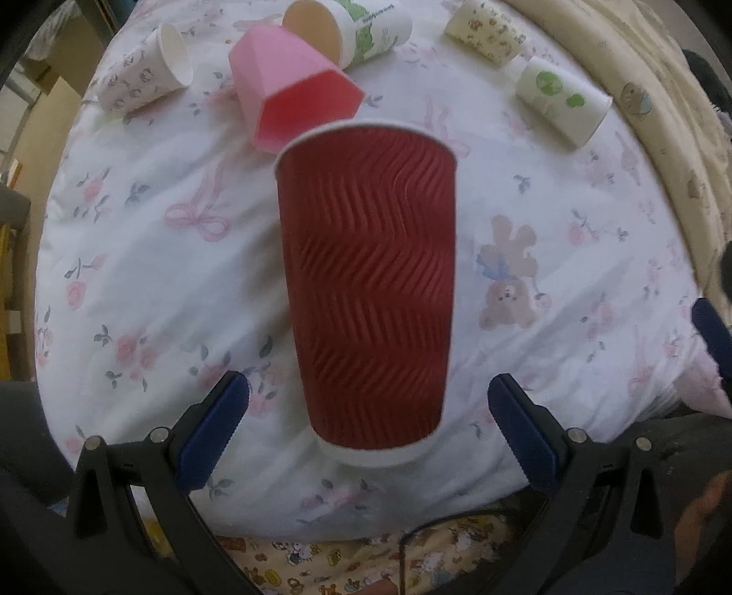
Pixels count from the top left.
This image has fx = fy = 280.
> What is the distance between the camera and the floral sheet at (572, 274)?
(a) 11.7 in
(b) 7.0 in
b
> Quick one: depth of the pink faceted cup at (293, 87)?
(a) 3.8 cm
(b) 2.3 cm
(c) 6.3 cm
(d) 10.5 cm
d
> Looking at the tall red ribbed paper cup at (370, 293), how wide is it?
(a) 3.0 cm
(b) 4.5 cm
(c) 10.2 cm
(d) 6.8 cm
d
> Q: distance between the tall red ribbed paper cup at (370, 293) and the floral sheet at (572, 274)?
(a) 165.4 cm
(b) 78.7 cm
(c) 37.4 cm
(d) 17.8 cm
d
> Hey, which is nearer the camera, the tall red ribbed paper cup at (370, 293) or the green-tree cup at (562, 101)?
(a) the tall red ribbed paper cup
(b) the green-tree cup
a
